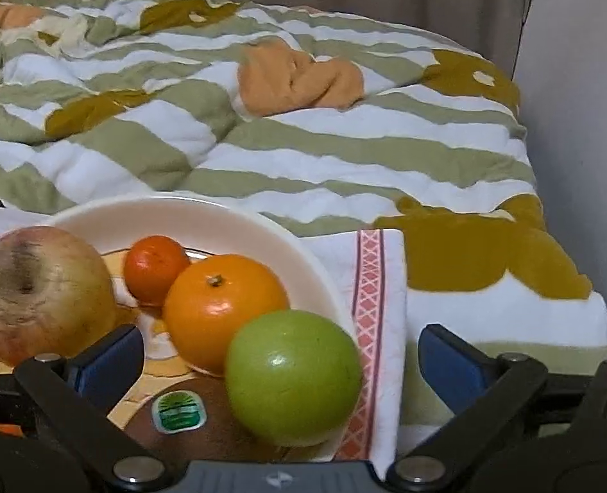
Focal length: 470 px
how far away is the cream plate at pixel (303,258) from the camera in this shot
Somewhere near 24.5 centimeters.
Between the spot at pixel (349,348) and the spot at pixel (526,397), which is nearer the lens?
the spot at pixel (526,397)
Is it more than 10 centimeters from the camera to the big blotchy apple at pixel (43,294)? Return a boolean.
true
